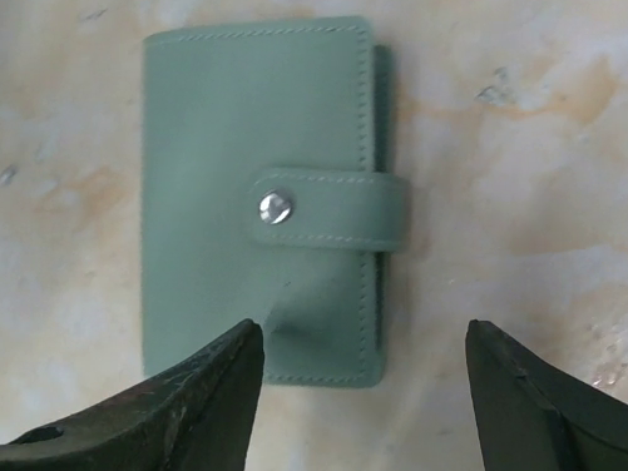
In this image, is the small sage-green bifold card holder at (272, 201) less than 2.3 centimetres from the tips of the fingers? Reply YES or NO.
Answer:
NO
